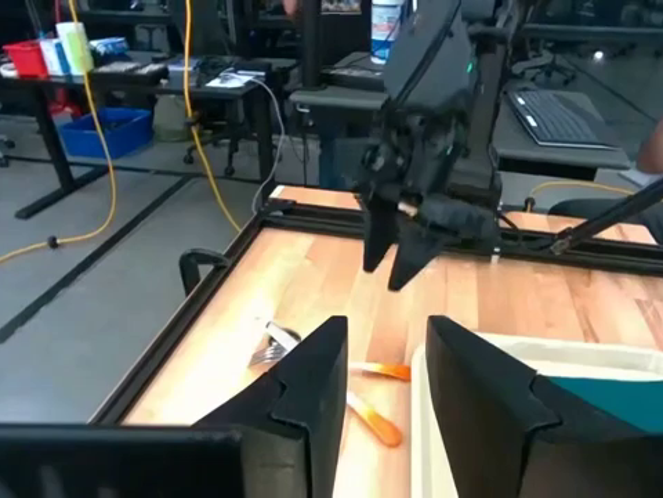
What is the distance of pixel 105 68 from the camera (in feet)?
7.038

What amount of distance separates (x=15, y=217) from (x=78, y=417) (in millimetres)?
1717

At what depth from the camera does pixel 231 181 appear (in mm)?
3068

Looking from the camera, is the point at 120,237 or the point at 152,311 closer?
the point at 152,311

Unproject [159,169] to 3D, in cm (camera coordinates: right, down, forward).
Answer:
(-124.5, -57.6, 327.8)

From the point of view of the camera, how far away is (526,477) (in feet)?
0.203

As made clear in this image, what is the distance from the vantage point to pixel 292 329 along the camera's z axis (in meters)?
0.614

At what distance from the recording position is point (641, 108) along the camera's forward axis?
10.637ft

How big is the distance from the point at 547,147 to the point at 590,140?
103 millimetres

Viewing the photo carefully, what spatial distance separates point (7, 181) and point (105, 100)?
98.0cm

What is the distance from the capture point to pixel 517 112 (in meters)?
1.202

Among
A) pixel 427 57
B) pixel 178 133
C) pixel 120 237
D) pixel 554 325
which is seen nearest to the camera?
pixel 427 57

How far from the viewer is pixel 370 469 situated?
0.443m

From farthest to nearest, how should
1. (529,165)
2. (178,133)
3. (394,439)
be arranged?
(178,133) → (529,165) → (394,439)

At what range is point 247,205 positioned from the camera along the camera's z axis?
2778 millimetres

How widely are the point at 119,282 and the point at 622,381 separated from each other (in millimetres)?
2125

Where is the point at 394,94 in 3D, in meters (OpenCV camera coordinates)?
(0.047, -0.114, 0.330)

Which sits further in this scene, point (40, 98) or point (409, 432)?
point (40, 98)

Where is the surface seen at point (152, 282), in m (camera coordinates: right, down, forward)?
(-0.851, 0.162, 2.150)

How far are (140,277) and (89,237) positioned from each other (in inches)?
21.75

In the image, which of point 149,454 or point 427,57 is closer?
point 149,454

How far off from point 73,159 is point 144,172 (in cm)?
58.4

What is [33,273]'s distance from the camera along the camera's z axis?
2219 mm
